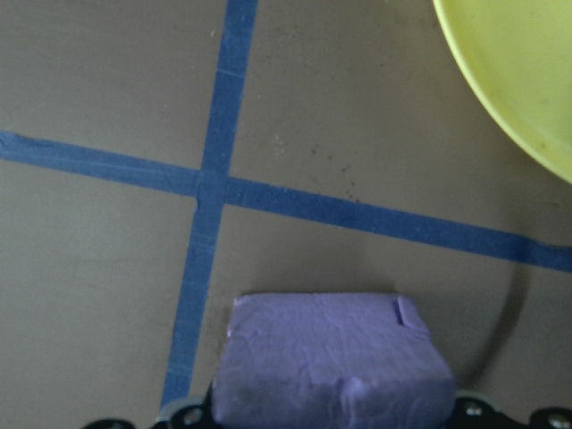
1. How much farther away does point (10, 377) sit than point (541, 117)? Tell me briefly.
Estimated 32 mm.
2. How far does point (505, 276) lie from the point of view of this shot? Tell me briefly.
That's 155 mm.
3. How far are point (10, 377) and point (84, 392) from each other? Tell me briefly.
It comes to 31 mm.
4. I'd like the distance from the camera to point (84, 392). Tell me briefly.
Point (84, 392) sits about 167 mm away.
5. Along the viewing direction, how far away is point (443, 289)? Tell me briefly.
I'd say 157 mm.
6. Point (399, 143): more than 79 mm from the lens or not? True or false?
True.
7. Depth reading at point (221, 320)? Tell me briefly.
Roughly 160 mm.
